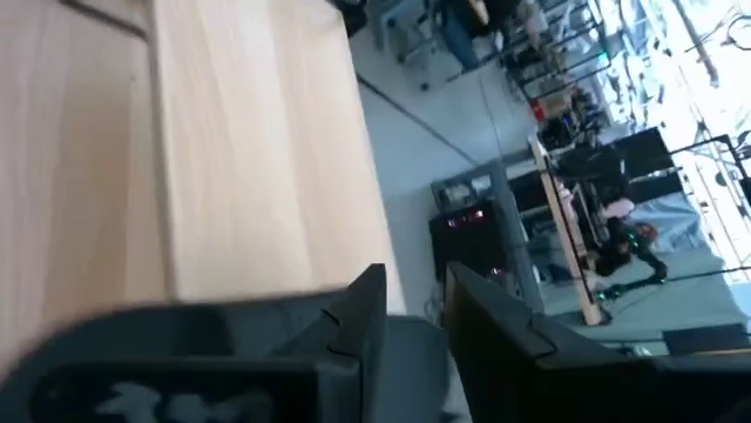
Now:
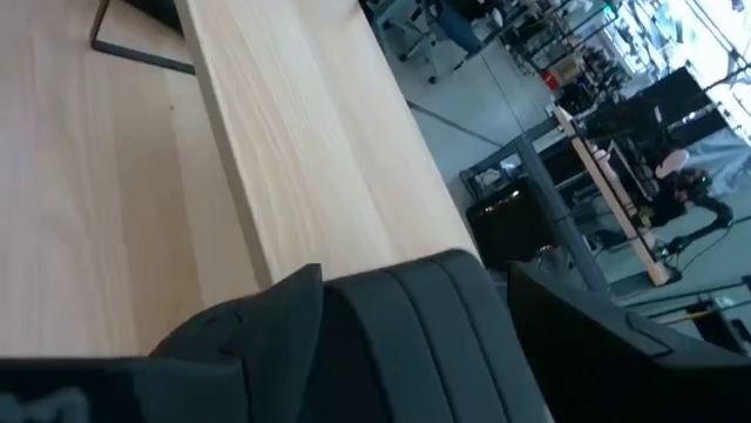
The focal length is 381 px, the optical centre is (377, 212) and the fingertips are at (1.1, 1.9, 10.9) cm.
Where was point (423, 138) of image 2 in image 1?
[373, 160]
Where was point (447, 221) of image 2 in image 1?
[376, 246]
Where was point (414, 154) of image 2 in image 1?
[360, 179]
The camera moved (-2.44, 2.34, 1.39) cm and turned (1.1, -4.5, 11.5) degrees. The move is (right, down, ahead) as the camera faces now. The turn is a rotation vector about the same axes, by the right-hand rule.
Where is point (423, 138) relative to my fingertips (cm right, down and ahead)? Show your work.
Match in image 1: (373, 160)
Lens distortion: small
Corrected for the turn = (373, 160) rotated by (-1.1, 4.5, -11.5) degrees = (393, 166)
Parallax in x = 393 − 423 = -30 px
Pixels from centre = 393 − 377 = 16 px
Depth = (focal length × move right − pixels from centre × move ahead) ÷ parallax = (381 × (-2.44) − 16 × 1.39) ÷ (-30) = (-929.64 − 22.24) ÷ (-30) = -951.88 ÷ (-30) = 31.7 cm
Right of the camera = (x − centre x) × depth ÷ focal length = (423 − 377) × 31.7 ÷ 381 = 3.8 cm
Down from the camera = (y − centre y) × depth ÷ focal length = (138 − 212) × 31.7 ÷ 381 = -6.2 cm
Offset = (right, down, depth) − fingertips = (3.8, -6.2, 31.7) − (1.1, 1.9, 10.9) = (2.7, -8.1, 20.8) cm
Between the fingers? no
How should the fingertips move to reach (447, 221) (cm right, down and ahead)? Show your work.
Match in image 1: (376, 246)
Lens distortion: small
Corrected for the turn = (376, 246) rotated by (-1.1, 4.5, -11.5) degrees = (413, 250)
Parallax in x = 413 − 447 = -34 px
Pixels from centre = 413 − 377 = 36 px
Depth = (focal length × move right − pixels from centre × move ahead) ÷ parallax = (381 × (-2.44) − 36 × 1.39) ÷ (-34) = (-929.64 − 50.04) ÷ (-34) = -979.68 ÷ (-34) = 28.8 cm
Right of the camera = (x − centre x) × depth ÷ focal length = (447 − 377) × 28.8 ÷ 381 = 5.3 cm
Down from the camera = (y − centre y) × depth ÷ focal length = (221 − 212) × 28.8 ÷ 381 = 0.7 cm
Offset = (right, down, depth) − fingertips = (5.3, 0.7, 28.8) − (1.1, 1.9, 10.9) = (4.2, -1.2, 17.9) cm
Between the fingers? no
